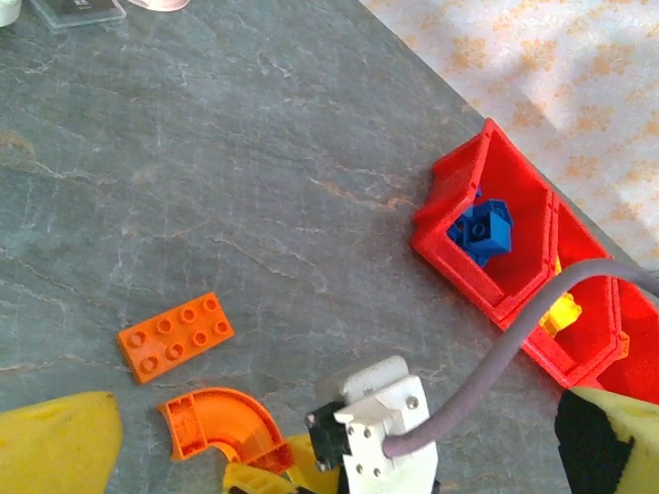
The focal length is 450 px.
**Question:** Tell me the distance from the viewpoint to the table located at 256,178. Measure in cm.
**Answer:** roughly 36.0 cm

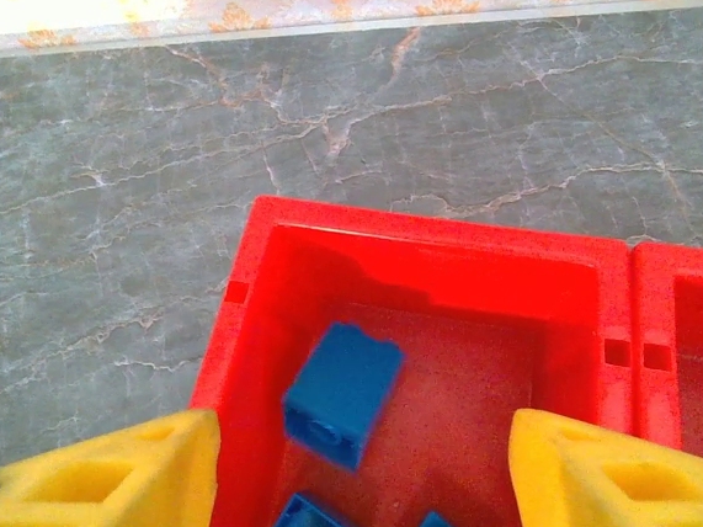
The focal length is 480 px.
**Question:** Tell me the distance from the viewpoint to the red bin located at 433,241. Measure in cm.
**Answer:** roughly 15.1 cm

